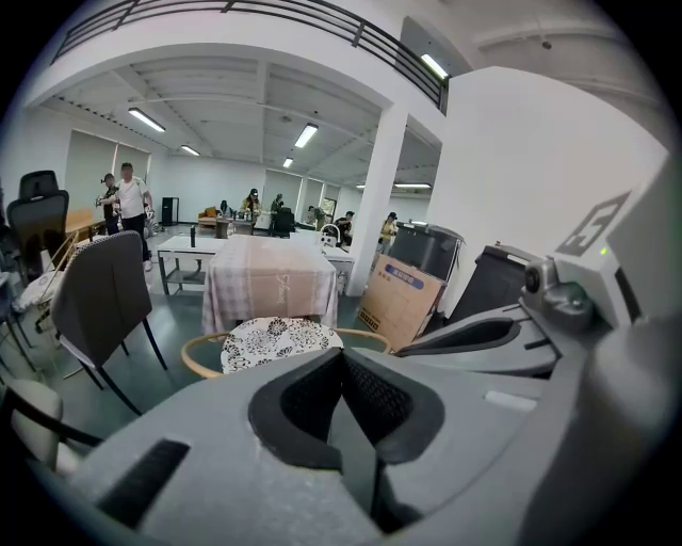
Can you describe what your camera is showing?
A wide fisheye view past my grey gripper shows a large white-walled room with tables, chairs, cardboard and several people in the background under a railed upper level.
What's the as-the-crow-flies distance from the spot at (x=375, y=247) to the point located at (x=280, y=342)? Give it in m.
Around 1.56 m.
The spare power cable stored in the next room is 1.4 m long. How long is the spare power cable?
The spare power cable is 1.4 m long.
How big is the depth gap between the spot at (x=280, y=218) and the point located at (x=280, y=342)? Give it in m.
Around 3.61 m.
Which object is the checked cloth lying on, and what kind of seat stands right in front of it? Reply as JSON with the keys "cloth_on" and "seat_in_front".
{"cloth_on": "table", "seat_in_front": "chair with a black-and-white patterned seat"}
